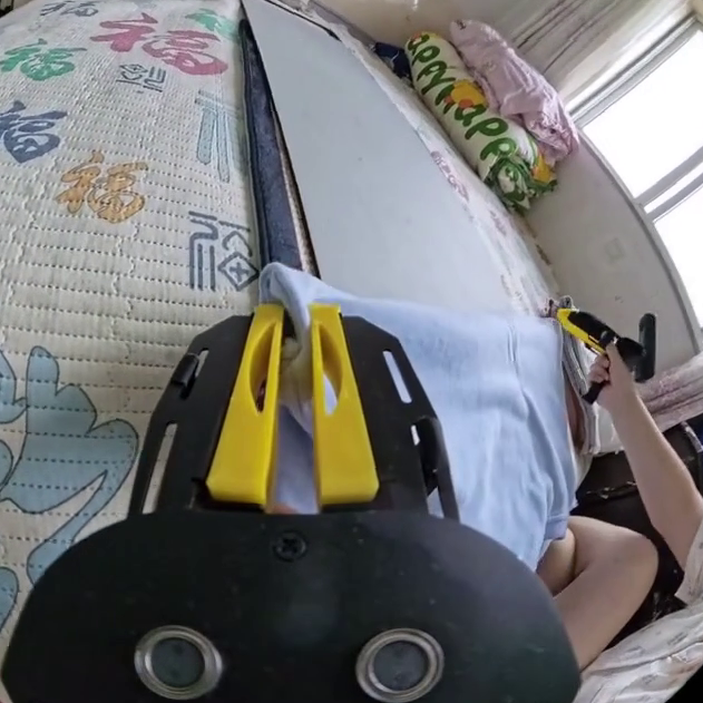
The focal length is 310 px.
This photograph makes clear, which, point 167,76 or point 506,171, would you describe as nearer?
point 167,76

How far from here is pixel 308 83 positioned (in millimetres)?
506

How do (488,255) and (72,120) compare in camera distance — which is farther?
(488,255)

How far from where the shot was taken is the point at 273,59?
0.463 m

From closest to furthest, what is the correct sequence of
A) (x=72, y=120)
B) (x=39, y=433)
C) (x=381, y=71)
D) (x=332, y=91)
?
(x=39, y=433)
(x=72, y=120)
(x=332, y=91)
(x=381, y=71)

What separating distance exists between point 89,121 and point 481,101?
180.4 cm

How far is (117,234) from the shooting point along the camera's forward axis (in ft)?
0.622

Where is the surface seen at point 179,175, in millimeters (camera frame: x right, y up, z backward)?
(-167, 171, -243)

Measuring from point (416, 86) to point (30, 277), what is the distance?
2235 millimetres

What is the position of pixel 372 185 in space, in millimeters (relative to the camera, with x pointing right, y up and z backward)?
(42, 269, -467)

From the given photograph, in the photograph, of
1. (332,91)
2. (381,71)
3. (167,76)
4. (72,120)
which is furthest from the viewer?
(381,71)

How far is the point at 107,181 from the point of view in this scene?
191mm

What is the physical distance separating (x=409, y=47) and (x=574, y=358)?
211.4 cm

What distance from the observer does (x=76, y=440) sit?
14.3 centimetres

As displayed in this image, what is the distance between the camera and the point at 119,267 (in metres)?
0.187

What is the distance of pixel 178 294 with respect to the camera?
0.711ft

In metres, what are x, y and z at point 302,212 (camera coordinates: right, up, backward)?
(-0.054, 0.159, -0.330)

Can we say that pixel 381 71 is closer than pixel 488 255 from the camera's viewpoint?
No

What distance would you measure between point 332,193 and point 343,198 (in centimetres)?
1.9

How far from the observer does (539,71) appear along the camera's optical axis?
4.573ft

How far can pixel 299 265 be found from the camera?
0.296m

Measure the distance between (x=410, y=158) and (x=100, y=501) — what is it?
2.705 ft

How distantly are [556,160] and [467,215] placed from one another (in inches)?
59.95
